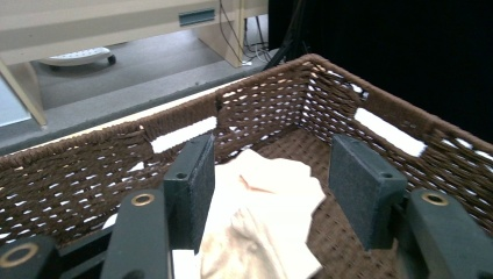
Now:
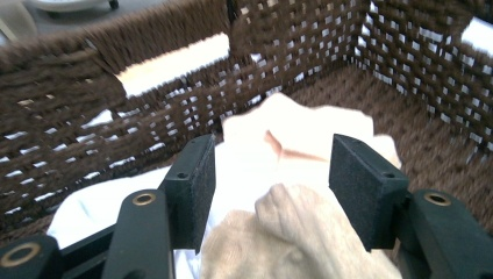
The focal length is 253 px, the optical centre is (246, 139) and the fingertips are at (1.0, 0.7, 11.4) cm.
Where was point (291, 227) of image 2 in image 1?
[250, 229]
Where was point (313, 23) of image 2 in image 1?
[269, 107]
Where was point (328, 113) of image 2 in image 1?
[282, 163]
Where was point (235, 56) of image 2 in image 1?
[220, 128]
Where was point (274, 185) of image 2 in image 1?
[241, 206]
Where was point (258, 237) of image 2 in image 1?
[232, 238]
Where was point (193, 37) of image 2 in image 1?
[195, 120]
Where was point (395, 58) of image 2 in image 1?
[325, 127]
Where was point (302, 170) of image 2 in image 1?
[262, 199]
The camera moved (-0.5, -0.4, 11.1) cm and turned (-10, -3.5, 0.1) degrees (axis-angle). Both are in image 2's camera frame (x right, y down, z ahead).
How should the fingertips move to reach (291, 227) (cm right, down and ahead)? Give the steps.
In image 1: (250, 229)
Lens distortion: small
Without the rotation = (250, 229) rotated by (10, 3.5, -0.1) degrees = (265, 182)
Shift in y = 182 - 227 = -45 px
Pixels from centre = 182 - 139 = 43 px
Depth = (focal length * move down - pixels from centre * move ahead) / shift = (253 * (-0.4) - 43 * 11.1) / (-45) = (-101.2 - 477.3) / (-45) = -578.5 / (-45) = 12.9 cm
Right of the camera = (x - centre x) * depth / focal length = (291 - 246) * 12.9 / 253 = 2.3 cm
Down from the camera = (y - centre y) * depth / focal length = (227 - 139) * 12.9 / 253 = 4.5 cm
From the fingertips = (right, down, depth) - fingertips = (2.3, 4.5, 12.9) - (1.0, 0.7, 11.4) = (1.3, 3.8, 1.5) cm
If I closed now, would that point be between the fingertips? no
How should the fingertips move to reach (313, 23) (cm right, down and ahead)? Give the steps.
In image 1: (269, 107)
Lens distortion: small
Without the rotation = (269, 107) rotated by (10, 3.5, -0.1) degrees = (286, 60)
Shift in y = 60 - 23 = 37 px
Pixels from centre = 60 - 139 = -79 px
Depth = (focal length * move down - pixels from centre * move ahead) / shift = (253 * (-0.4) - (-79) * 11.1) / 37 = (-101.2 - (-876.9)) / 37 = 775.7 / 37 = 21.0 cm
Right of the camera = (x - centre x) * depth / focal length = (313 - 246) * 21.0 / 253 = 5.6 cm
Down from the camera = (y - centre y) * depth / focal length = (23 - 139) * 21.0 / 253 = -9.6 cm
From the fingertips = (right, down, depth) - fingertips = (5.6, -9.6, 21.0) - (1.0, 0.7, 11.4) = (4.6, -10.3, 9.6) cm
If I closed now, would that point be between the fingertips? no
